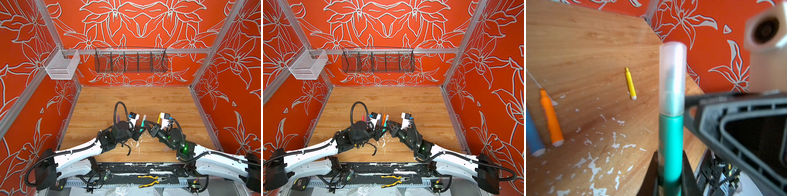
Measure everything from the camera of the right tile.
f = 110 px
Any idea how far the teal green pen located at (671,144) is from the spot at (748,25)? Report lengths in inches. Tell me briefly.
They're about 5.4 inches apart.
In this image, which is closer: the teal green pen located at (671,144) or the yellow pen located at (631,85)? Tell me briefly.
Closer: the teal green pen
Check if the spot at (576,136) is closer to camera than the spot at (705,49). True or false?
True.
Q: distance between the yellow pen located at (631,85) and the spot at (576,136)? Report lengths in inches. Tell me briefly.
Straight line: 7.2 inches.
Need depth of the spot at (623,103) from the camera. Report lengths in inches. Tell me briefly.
Roughly 13.2 inches.
